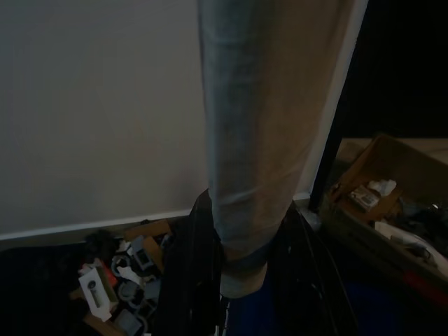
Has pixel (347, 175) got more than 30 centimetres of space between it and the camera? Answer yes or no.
Yes.
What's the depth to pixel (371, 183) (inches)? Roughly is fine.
30
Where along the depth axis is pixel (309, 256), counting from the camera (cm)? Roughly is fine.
7
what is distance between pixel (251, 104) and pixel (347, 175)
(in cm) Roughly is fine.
71
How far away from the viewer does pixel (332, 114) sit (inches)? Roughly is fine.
22
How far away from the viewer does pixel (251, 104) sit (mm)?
61
